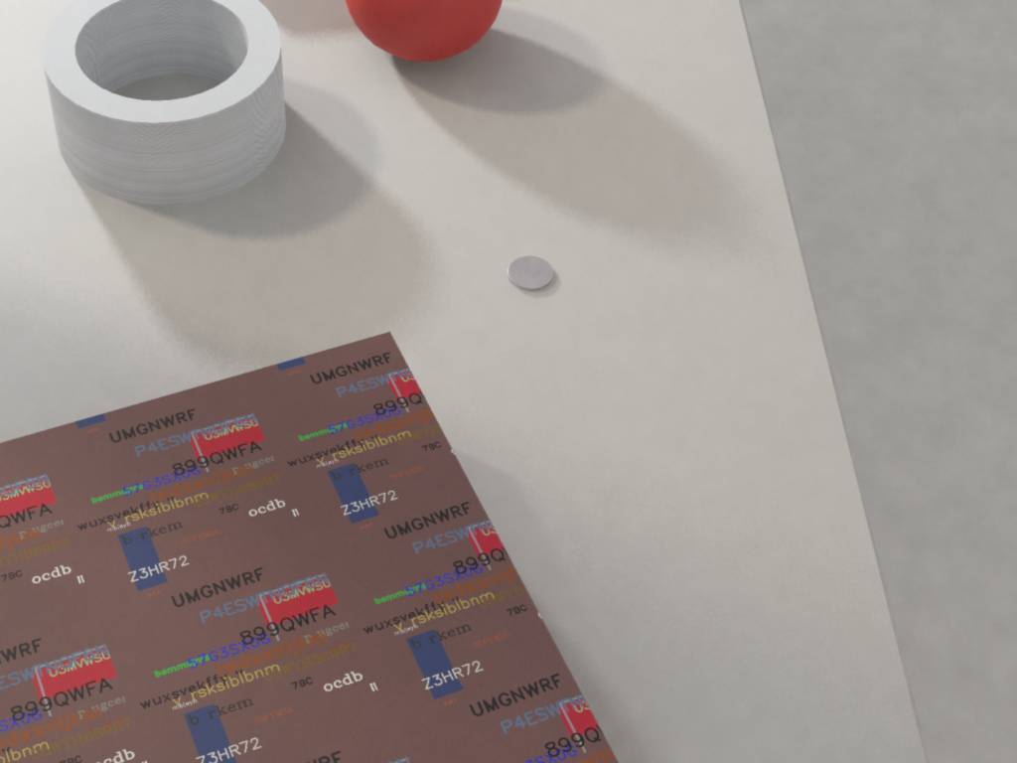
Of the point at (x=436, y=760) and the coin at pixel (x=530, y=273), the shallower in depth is the point at (x=436, y=760).
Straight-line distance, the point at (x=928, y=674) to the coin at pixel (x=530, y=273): 98 centimetres.
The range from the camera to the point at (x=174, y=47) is 87 centimetres.
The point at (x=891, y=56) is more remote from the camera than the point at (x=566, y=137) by 137 centimetres.
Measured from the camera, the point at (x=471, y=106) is 88 centimetres away.
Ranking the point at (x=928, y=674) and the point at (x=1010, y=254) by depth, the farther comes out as the point at (x=1010, y=254).
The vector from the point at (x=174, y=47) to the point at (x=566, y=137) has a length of 19 centimetres.
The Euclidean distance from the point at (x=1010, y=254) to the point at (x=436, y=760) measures 156 centimetres.
